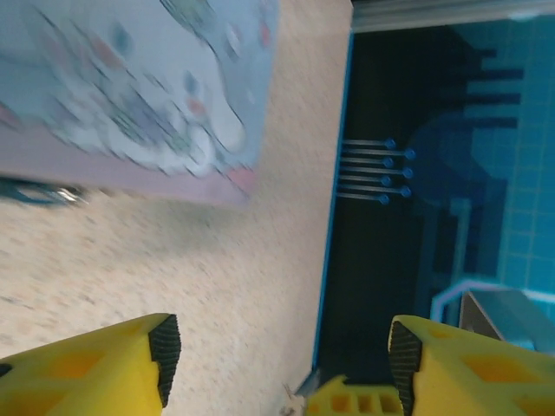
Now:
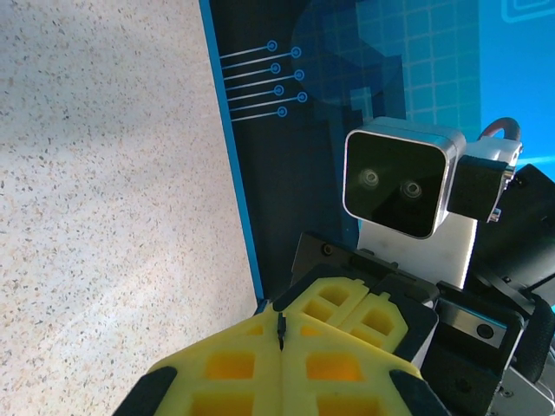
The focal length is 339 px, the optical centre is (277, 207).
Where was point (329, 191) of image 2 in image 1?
[408, 282]
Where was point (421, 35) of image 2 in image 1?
[530, 168]
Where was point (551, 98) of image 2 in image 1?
out of view
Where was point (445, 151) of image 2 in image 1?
moved
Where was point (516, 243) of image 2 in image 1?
moved
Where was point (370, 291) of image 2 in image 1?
moved
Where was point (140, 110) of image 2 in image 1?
[291, 168]
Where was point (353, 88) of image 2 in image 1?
[455, 196]
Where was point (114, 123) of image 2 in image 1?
[277, 173]
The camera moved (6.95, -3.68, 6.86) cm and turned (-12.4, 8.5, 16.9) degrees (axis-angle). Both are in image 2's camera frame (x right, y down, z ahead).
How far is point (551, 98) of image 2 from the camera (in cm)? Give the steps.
Match in image 1: out of view, so can't triangulate
Depth ≈ 50.3 cm
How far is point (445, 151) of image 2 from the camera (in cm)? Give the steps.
Match in image 1: it moved, so can't triangulate
Depth ≈ 12.1 cm
